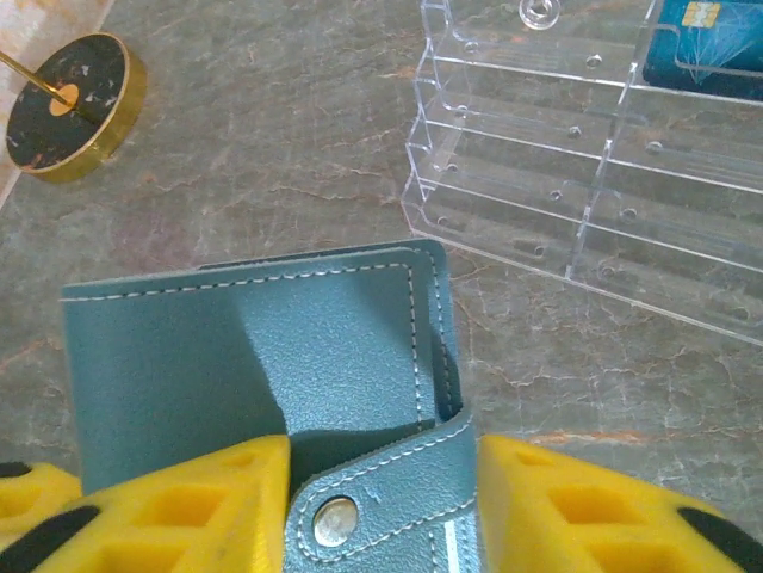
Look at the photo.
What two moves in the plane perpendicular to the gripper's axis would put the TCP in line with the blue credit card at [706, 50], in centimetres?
right: 12.7 cm / up: 7.5 cm

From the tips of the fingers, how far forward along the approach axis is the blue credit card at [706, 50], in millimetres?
137 mm

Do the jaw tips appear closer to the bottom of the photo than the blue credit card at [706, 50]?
yes

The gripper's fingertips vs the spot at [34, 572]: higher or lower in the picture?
higher

